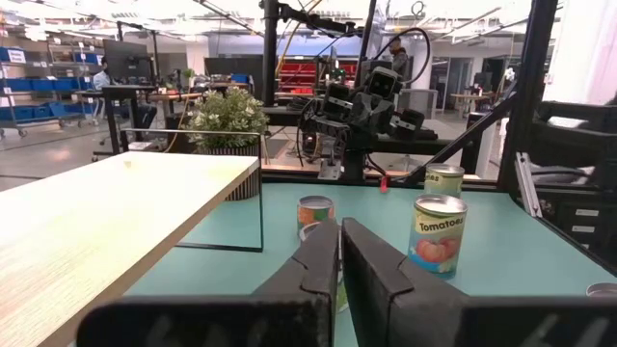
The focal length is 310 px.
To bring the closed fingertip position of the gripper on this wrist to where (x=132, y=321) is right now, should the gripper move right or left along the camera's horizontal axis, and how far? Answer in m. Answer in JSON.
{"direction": "left", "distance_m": 0.030}

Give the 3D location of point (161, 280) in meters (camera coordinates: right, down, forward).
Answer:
(-0.197, 0.136, 0.408)

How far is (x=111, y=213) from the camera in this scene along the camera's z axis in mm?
250

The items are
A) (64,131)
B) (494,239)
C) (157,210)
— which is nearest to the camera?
(157,210)

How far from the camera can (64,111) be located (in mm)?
5005

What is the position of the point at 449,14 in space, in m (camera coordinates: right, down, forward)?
(1.789, -2.088, 3.999)

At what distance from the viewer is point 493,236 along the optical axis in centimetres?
53.5

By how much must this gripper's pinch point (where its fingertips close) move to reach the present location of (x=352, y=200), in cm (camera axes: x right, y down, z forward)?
(8.1, 3.3, 58.1)

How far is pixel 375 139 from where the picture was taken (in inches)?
28.76

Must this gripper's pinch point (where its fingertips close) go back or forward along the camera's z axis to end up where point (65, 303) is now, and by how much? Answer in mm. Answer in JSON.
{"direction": "forward", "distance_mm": 41}

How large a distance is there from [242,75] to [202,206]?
15.298 feet

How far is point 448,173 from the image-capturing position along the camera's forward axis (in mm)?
569

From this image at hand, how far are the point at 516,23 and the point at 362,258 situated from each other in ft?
16.326

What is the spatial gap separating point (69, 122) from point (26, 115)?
537mm

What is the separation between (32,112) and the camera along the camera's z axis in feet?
15.909

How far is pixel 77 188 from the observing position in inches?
11.97

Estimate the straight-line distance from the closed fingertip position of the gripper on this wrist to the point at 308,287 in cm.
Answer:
5.1

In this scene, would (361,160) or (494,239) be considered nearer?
(494,239)

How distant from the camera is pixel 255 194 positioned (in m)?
0.712

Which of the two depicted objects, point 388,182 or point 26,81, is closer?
point 388,182

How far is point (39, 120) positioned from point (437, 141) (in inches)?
240.58

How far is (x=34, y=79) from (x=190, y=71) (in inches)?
97.00

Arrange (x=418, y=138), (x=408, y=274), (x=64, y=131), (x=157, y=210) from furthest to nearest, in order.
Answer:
(x=64, y=131)
(x=418, y=138)
(x=157, y=210)
(x=408, y=274)

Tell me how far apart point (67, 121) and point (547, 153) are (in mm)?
6487

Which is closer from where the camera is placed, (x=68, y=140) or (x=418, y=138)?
(x=418, y=138)

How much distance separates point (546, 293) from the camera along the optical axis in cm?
39.1

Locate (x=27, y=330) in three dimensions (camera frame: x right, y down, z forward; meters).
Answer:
(-0.123, 0.067, 0.134)
